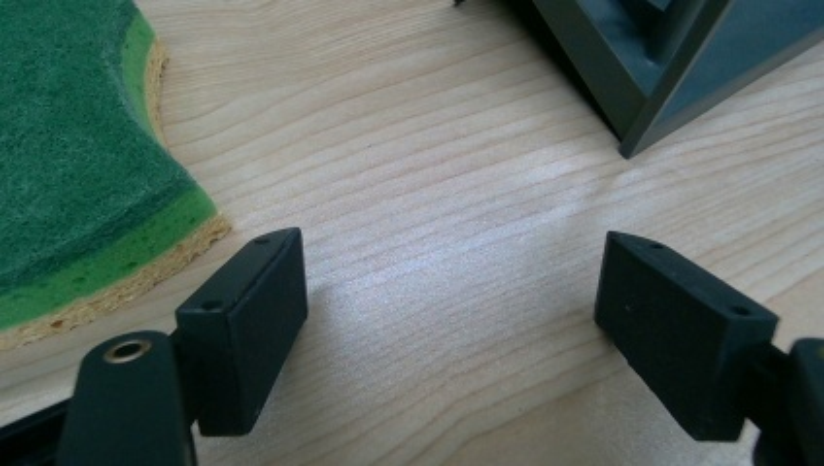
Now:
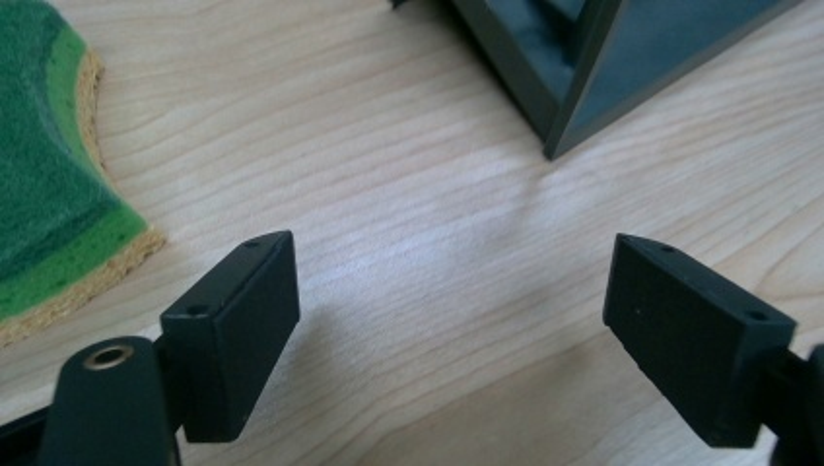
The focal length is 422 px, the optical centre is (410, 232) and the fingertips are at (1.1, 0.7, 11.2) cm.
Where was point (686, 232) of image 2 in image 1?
[781, 235]
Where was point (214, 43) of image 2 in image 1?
[277, 36]
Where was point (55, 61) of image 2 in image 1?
[128, 46]
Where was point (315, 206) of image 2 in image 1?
[384, 198]
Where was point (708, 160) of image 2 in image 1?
[798, 160]
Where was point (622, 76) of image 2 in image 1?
[707, 72]
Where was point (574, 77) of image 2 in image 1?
[666, 68]
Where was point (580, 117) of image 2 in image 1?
[666, 111]
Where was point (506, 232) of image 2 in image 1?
[584, 229]
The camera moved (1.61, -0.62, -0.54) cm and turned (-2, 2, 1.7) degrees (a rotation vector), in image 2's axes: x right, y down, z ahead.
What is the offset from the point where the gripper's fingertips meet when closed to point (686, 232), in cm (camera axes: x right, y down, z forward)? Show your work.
Match in image 1: (781, 235)
Lens distortion: small
Without the rotation = (781, 235) rotated by (2, -2, -1.7) degrees = (756, 210)
Shift in x = 756 − 686 = 70 px
Pixels from centre = 756 − 410 = 346 px
Depth = (focal length × move right − pixels from centre × move ahead) ÷ shift = (422 × 1.61 − 346 × (-0.54)) ÷ 70 = (679.42 − (-186.84)) ÷ 70 = 866.26 ÷ 70 = 12.4 cm
Right of the camera = (x − centre x) × depth ÷ focal length = (686 − 410) × 12.4 ÷ 422 = 8.1 cm
Down from the camera = (y − centre y) × depth ÷ focal length = (232 − 232) × 12.4 ÷ 422 = 0.0 cm
Offset = (right, down, depth) − fingertips = (8.1, 0.0, 12.4) − (1.1, 0.7, 11.2) = (7.0, -0.7, 1.2) cm
Would the fingertips close on that exact spot? no
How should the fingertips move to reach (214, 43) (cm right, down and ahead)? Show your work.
Match in image 1: (277, 36)
Lens distortion: small
Without the rotation = (277, 36) rotated by (2, -2, -1.7) degrees = (252, 20)
Shift in x = 252 − 214 = 38 px
Pixels from centre = 252 − 410 = -158 px
Depth = (focal length × move right − pixels from centre × move ahead) ÷ shift = (422 × 1.61 − (-158) × (-0.54)) ÷ 38 = (679.42 − 85.32) ÷ 38 = 594.1 ÷ 38 = 15.6 cm
Right of the camera = (x − centre x) × depth ÷ focal length = (214 − 410) × 15.6 ÷ 422 = -7.2 cm
Down from the camera = (y − centre y) × depth ÷ focal length = (43 − 232) × 15.6 ÷ 422 = -7.0 cm
Offset = (right, down, depth) − fingertips = (-7.2, -7.0, 15.6) − (1.1, 0.7, 11.2) = (-8.3, -7.7, 4.4) cm
Would the fingertips close on that exact spot? no
